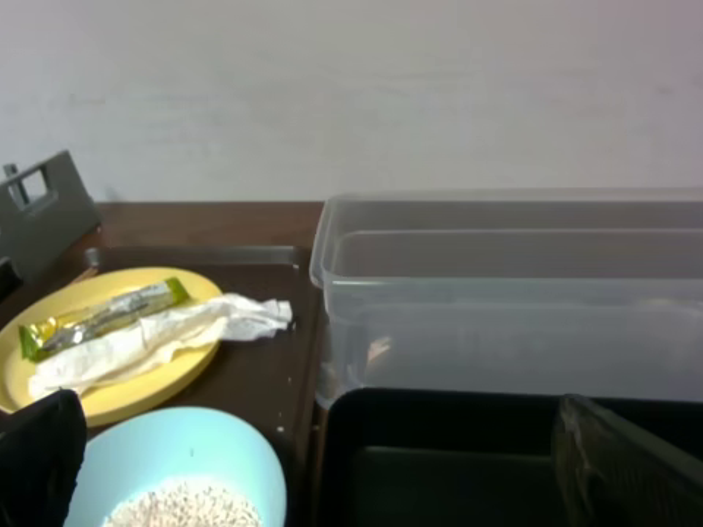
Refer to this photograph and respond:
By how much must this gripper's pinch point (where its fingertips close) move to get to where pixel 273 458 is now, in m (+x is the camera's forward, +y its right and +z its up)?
(0.138, -0.031, -0.062)

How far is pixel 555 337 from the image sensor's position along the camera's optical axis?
293 mm

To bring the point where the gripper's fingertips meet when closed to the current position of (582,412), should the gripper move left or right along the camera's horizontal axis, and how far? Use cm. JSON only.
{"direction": "right", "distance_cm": 5.0}

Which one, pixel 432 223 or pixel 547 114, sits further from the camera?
pixel 547 114

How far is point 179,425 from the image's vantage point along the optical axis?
0.261 m

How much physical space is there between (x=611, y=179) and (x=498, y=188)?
12.8cm

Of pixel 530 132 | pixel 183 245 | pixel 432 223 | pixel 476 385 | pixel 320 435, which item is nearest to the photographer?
pixel 320 435

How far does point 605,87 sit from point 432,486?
0.476m

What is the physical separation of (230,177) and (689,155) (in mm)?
547

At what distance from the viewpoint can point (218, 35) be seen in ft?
1.770

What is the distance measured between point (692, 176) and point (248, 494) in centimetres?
60.0

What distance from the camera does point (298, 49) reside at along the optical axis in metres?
0.541

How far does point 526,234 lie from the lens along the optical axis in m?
0.387

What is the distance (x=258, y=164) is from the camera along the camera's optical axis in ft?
2.010

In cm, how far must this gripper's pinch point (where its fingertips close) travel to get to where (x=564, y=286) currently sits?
21.4

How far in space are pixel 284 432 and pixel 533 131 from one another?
1.478 ft

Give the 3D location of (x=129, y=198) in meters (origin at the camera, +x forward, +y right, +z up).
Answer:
(0.650, -0.316, 0.093)

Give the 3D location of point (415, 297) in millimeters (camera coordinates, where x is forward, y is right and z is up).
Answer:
(274, 36, -19)

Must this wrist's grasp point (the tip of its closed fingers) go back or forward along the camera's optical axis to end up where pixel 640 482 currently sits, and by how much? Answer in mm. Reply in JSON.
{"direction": "back", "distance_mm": 20}

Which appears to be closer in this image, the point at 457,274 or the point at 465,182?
the point at 457,274

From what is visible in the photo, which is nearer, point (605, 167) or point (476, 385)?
point (476, 385)

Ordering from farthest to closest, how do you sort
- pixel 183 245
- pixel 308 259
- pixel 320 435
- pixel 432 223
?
pixel 183 245, pixel 308 259, pixel 432 223, pixel 320 435

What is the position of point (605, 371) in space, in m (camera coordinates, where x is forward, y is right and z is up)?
(0.311, 0.159, -0.068)

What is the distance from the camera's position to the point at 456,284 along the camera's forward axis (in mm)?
268

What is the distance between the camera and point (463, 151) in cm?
58.6

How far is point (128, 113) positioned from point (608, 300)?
577 mm

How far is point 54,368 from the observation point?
12.59 inches
